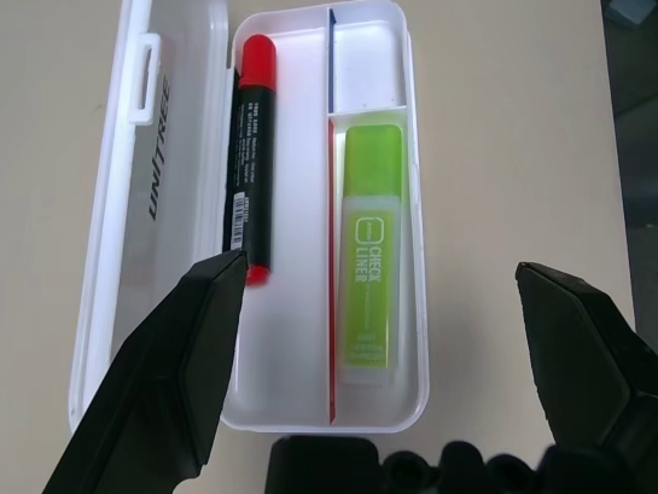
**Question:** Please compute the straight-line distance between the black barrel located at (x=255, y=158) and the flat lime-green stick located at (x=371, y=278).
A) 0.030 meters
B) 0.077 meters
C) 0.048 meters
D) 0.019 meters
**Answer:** B

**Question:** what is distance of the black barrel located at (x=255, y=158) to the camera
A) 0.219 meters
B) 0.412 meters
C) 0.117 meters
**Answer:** A

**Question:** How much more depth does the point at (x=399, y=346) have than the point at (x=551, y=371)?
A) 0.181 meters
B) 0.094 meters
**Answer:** B

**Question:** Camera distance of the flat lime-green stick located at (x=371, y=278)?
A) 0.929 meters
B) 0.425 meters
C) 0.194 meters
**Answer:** C

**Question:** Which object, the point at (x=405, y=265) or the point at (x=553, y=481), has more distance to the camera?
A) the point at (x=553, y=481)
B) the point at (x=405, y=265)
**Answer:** B

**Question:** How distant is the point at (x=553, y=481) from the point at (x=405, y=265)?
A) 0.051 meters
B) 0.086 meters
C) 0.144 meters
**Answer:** C

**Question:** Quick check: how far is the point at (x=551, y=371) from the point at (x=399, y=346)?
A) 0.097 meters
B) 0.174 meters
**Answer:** A

